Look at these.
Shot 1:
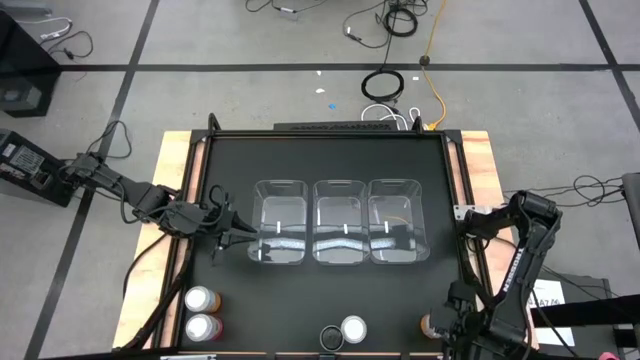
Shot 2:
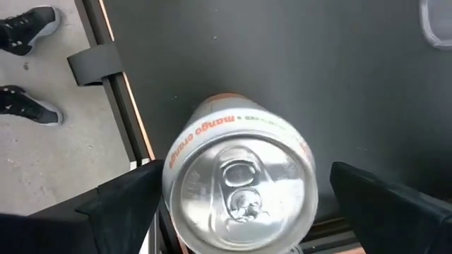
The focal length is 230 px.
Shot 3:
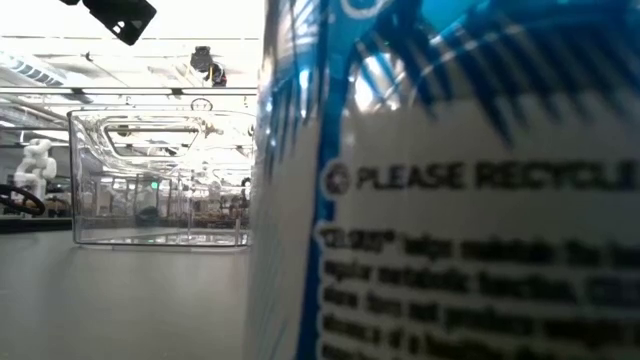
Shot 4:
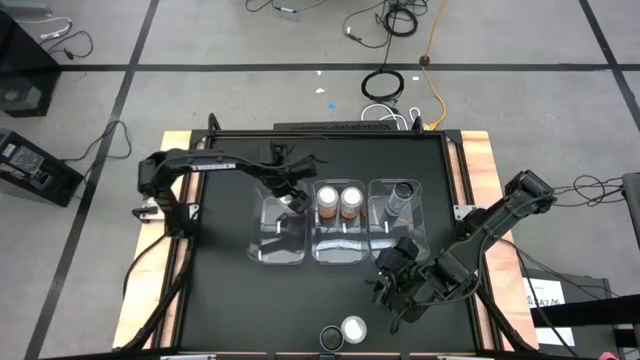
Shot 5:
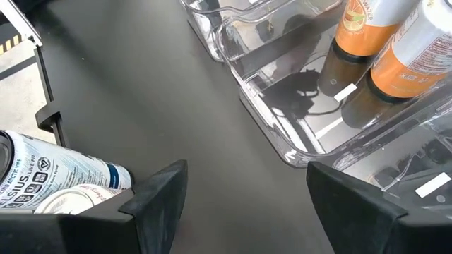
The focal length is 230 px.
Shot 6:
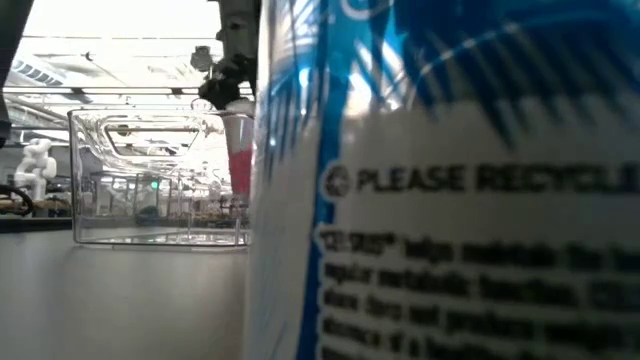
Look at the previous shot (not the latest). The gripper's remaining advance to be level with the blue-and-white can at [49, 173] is 0.060 m.
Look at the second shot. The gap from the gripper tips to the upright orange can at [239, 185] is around 0.026 m.
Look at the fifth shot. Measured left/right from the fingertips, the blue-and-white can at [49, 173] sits 0.152 m to the left.
